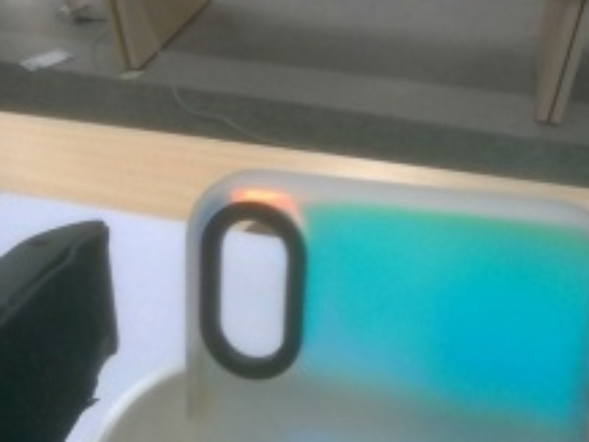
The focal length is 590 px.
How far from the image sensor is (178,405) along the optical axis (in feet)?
0.41

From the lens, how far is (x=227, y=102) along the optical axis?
1598 millimetres

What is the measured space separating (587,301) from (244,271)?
7.74 inches

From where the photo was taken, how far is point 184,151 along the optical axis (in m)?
0.38

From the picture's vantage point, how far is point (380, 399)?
0.355 feet

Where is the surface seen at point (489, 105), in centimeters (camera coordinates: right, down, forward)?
(53.3, -31.7, 158.5)

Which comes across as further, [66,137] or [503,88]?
[503,88]

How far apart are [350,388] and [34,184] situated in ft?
0.99

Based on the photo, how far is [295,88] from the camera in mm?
1653

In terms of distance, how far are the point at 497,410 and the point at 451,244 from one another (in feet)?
0.11

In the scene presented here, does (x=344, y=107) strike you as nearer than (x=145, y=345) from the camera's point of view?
No

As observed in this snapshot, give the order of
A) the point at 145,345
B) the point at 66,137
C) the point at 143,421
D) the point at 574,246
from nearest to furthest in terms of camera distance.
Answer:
the point at 574,246, the point at 143,421, the point at 145,345, the point at 66,137

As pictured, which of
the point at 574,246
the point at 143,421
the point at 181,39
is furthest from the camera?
the point at 181,39

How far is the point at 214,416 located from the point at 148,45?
1.76 meters

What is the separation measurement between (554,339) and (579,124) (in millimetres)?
1607

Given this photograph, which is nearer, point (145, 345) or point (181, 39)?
point (145, 345)

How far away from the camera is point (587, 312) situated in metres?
0.09

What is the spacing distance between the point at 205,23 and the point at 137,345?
1864 millimetres

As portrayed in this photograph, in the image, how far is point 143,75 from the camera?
171.1 centimetres

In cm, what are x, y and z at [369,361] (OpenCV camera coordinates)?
(1.3, 2.5, 10.5)

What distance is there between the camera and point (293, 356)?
107mm

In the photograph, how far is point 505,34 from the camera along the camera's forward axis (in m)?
1.90

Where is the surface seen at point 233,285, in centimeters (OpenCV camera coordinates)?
(-2.7, 2.9, 27.0)
